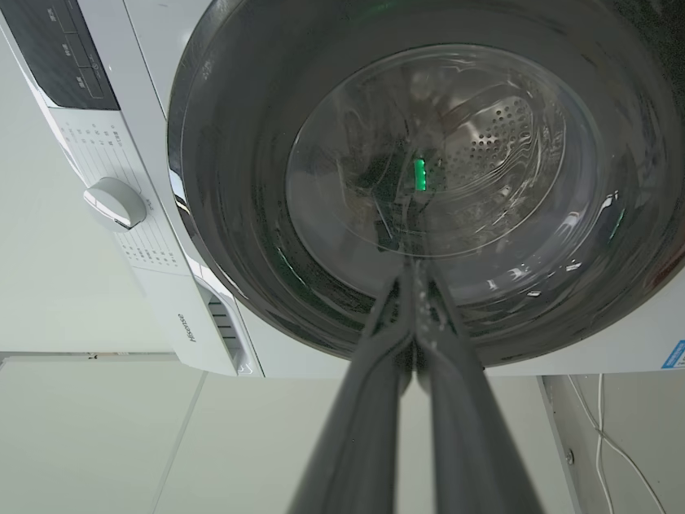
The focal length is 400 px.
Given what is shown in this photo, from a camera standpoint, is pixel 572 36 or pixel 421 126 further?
pixel 421 126

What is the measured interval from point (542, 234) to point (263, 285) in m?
0.30

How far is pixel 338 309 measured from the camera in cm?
47.0

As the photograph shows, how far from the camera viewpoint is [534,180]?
382 mm

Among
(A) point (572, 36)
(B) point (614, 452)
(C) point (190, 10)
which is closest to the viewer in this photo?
(A) point (572, 36)

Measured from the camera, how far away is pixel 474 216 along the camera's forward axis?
1.406 ft

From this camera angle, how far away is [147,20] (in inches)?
13.60

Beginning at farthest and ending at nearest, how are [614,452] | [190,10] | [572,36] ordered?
[614,452] > [190,10] > [572,36]

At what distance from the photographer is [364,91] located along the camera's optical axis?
34.5cm

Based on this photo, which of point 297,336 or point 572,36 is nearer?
point 572,36

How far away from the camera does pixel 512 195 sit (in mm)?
404

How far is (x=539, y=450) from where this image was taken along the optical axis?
1212mm

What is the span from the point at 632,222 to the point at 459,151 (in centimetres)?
17.8

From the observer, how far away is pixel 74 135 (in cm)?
42.3

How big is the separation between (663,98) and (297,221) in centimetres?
33.4

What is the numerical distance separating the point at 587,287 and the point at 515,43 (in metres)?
0.27

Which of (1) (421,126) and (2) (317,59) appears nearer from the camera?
(2) (317,59)

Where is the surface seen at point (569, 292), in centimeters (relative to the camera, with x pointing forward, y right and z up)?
(41.0, 24.9, -3.9)

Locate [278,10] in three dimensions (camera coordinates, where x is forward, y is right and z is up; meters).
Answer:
(0.267, -0.042, 0.161)

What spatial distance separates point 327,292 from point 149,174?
0.22 metres

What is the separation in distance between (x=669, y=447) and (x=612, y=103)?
79.1cm

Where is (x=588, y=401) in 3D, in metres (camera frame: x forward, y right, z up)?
(1.051, 0.699, -0.419)

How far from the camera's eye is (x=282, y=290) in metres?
0.45
